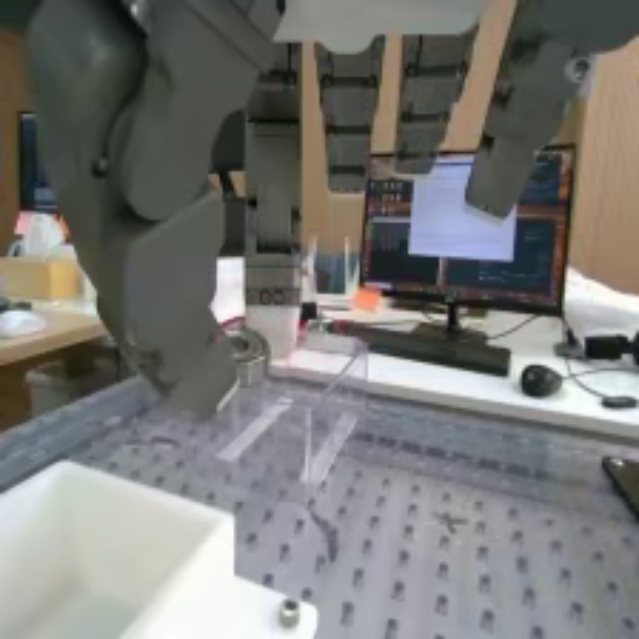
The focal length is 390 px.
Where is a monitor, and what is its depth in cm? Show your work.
Pixel: (423, 241)
Edges: (366, 216), (565, 231)
Size in pixels = √((565 − 366)² + (231 − 216)²) = 200 px
Physical size ≈ 52.1 cm
Depth = focal length × physical size ÷ size in pixels = 390 × 52.1 ÷ 200 = 101.6 cm
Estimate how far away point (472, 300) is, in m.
1.044
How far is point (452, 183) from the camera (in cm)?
107.6
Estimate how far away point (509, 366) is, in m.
0.857
